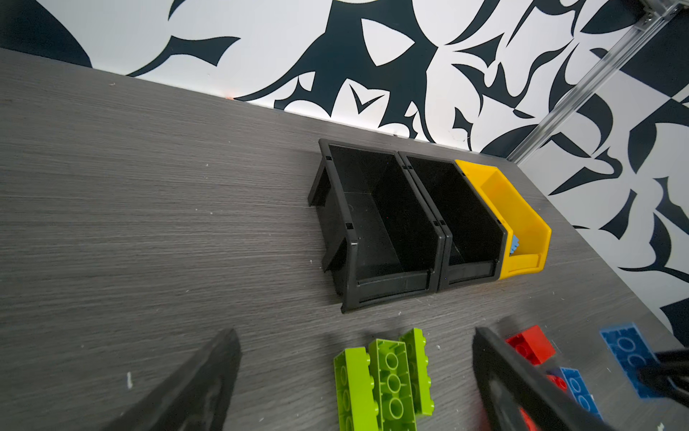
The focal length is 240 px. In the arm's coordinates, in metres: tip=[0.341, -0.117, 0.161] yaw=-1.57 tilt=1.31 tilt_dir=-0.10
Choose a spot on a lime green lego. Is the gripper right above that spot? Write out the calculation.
Lime green lego: at (393, 398)
Where the gripper would land: (283, 412)
Gap right in the image: about 0.086 m
Gap up in the image: about 0.010 m
Image right, in the arm's axes = (cos(yaw), sin(yaw)) = (cos(-1.57), sin(-1.57)) = (0.001, -1.000)
Image up, in the arm's axes = (-sin(yaw), cos(yaw)) = (1.000, 0.001)
Move = gap right * image right + gap up * image up = 0.086 * (0.001, -1.000) + 0.010 * (1.000, 0.001) = (0.010, -0.086) m
Goal = tip + move = (0.341, -0.117) + (0.010, -0.086) = (0.351, -0.203) m
Length of the move = sqrt(0.010^2 + (-0.086)^2) = 0.087 m
Lined up (within 0.02 m)? 0.087 >= 0.02, so no
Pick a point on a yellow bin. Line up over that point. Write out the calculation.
Yellow bin: at (522, 223)
Where the gripper would land: (283, 412)
Gap right in the image: about 0.340 m
Gap up in the image: about 0.245 m
Image right, in the arm's axes = (cos(yaw), sin(yaw)) = (cos(-1.57), sin(-1.57)) = (0.001, -1.000)
Image up, in the arm's axes = (-sin(yaw), cos(yaw)) = (1.000, 0.001)
Move = gap right * image right + gap up * image up = 0.340 * (0.001, -1.000) + 0.245 * (1.000, 0.001) = (0.245, -0.340) m
Goal = tip + move = (0.341, -0.117) + (0.245, -0.340) = (0.586, -0.457) m
Length of the move = sqrt(0.245^2 + (-0.340)^2) = 0.419 m
Lined up already (within 0.02 m)? 0.419 >= 0.02, so no
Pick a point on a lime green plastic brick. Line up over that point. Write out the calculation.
Lime green plastic brick: at (412, 338)
Where the gripper would land: (283, 412)
Gap right in the image: about 0.109 m
Gap up in the image: about 0.055 m
Image right, in the arm's axes = (cos(yaw), sin(yaw)) = (cos(-1.57), sin(-1.57)) = (0.001, -1.000)
Image up, in the arm's axes = (-sin(yaw), cos(yaw)) = (1.000, 0.001)
Move = gap right * image right + gap up * image up = 0.109 * (0.001, -1.000) + 0.055 * (1.000, 0.001) = (0.055, -0.109) m
Goal = tip + move = (0.341, -0.117) + (0.055, -0.109) = (0.396, -0.226) m
Length of the move = sqrt(0.055^2 + (-0.109)^2) = 0.122 m
Lined up already (within 0.02 m)? 0.122 >= 0.02, so no
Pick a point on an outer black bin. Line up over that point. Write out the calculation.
Outer black bin: at (384, 235)
Where the gripper would land: (283, 412)
Gap right in the image: about 0.104 m
Gap up in the image: about 0.193 m
Image right, in the arm's axes = (cos(yaw), sin(yaw)) = (cos(-1.57), sin(-1.57)) = (0.001, -1.000)
Image up, in the arm's axes = (-sin(yaw), cos(yaw)) = (1.000, 0.001)
Move = gap right * image right + gap up * image up = 0.104 * (0.001, -1.000) + 0.193 * (1.000, 0.001) = (0.193, -0.104) m
Goal = tip + move = (0.341, -0.117) + (0.193, -0.104) = (0.534, -0.221) m
Length of the move = sqrt(0.193^2 + (-0.104)^2) = 0.219 m
Lined up already (within 0.02 m)? 0.219 >= 0.02, so no
